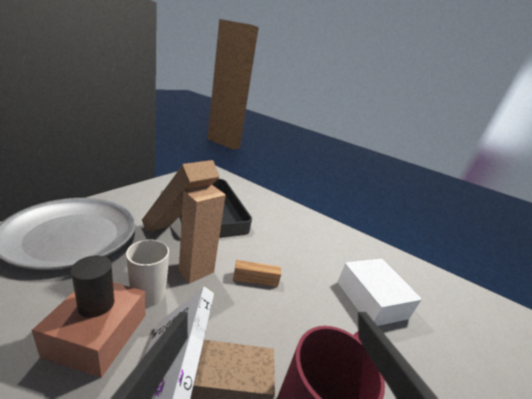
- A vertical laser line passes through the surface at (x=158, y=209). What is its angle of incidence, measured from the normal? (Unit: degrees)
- 89°
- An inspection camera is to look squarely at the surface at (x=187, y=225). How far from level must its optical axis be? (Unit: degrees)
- 0°
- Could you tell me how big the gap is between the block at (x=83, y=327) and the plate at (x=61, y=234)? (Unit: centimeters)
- 5.3cm
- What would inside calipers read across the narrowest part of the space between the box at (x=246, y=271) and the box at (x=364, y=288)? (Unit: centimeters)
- 9.9cm
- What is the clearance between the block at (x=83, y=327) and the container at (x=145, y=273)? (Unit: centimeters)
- 0.7cm
